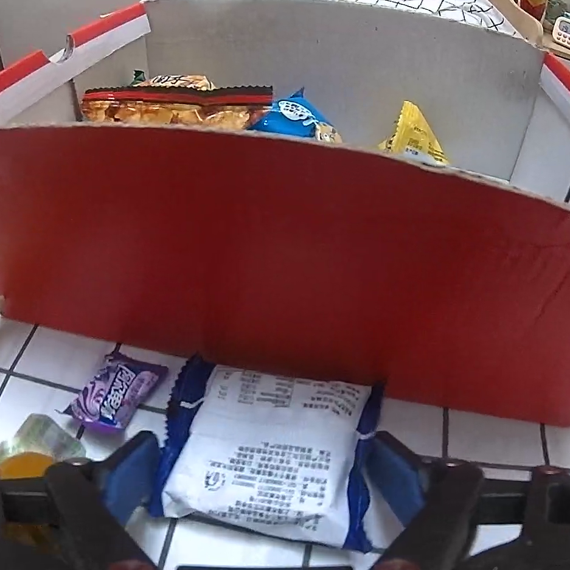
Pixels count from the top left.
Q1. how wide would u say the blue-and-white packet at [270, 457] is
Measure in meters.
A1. Probably around 0.065 m.

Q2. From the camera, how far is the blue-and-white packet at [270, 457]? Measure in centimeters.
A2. Estimated at 13.7 cm.

